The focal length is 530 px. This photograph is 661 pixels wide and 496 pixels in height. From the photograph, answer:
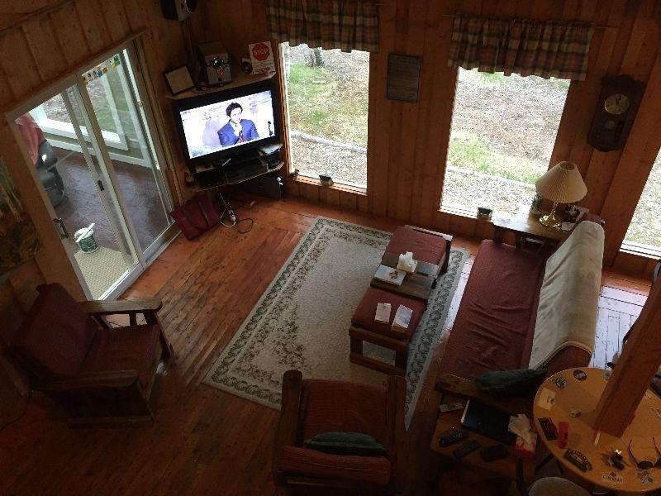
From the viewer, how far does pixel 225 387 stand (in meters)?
4.06

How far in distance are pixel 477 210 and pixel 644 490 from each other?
3.19m

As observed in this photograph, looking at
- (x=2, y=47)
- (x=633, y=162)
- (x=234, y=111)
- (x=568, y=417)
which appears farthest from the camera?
(x=234, y=111)

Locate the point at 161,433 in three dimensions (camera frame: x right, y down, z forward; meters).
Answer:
(-1.20, 1.32, 3.77)

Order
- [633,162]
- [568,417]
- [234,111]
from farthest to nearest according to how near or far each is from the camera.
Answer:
[234,111]
[633,162]
[568,417]

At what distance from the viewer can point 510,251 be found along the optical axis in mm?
4535

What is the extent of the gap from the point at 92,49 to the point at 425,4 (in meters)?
2.64

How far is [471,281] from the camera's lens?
427 centimetres

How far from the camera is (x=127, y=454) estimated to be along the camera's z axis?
3.65m

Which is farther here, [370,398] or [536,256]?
[536,256]

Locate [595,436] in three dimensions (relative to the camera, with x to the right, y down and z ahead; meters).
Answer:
(1.34, 0.95, 2.68)

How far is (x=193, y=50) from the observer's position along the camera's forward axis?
16.7 ft

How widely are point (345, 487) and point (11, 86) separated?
10.5 feet

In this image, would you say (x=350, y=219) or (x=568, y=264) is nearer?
(x=568, y=264)

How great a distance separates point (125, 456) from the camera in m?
3.63

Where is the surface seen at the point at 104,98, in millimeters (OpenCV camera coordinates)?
(-1894, -1250, 4430)

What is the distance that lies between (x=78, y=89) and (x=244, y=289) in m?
2.13

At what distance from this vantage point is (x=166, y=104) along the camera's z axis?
4984mm

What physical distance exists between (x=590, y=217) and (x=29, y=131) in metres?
4.49

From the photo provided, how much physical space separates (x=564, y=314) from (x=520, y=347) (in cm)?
48

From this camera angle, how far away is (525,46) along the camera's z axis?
13.4ft

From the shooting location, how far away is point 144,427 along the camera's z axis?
3801mm

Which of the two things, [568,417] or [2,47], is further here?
[2,47]
